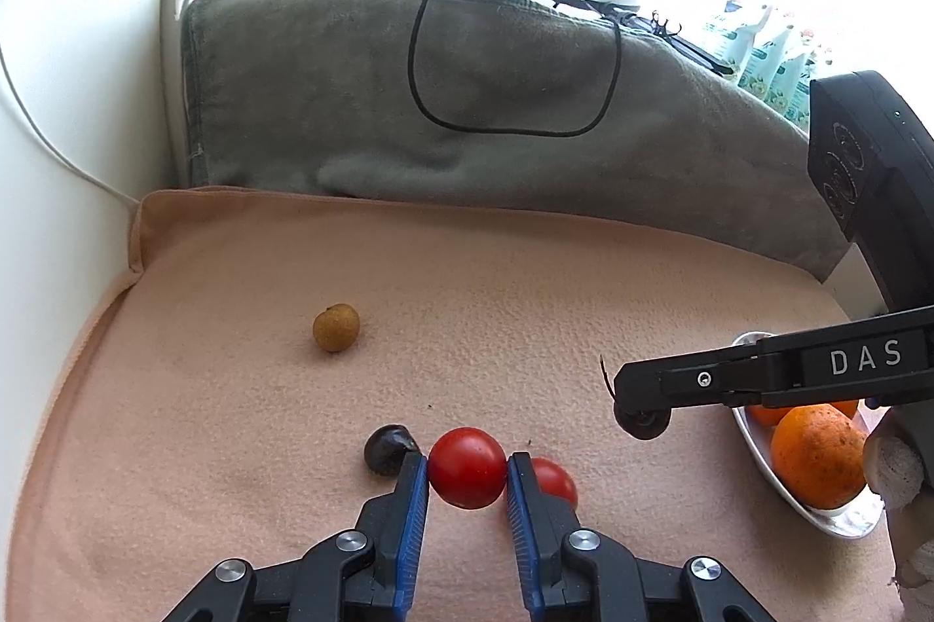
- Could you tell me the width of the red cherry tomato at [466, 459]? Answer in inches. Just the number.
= 0.9
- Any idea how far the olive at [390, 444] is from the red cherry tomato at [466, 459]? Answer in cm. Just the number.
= 6.6
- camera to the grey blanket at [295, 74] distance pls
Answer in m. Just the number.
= 0.223
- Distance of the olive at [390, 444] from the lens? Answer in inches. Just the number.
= 6.7
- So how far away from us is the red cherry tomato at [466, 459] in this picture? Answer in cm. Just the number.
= 11.4
